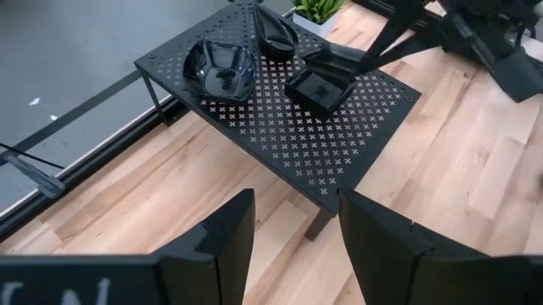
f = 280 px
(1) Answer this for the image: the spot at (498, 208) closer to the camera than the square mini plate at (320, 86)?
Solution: no
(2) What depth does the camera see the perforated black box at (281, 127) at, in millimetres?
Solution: 322 millimetres
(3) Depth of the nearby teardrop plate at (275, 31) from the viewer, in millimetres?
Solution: 368 millimetres
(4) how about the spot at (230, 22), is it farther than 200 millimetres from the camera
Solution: yes
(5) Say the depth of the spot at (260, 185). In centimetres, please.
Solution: 43.0 centimetres
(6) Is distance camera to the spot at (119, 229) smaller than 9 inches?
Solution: no
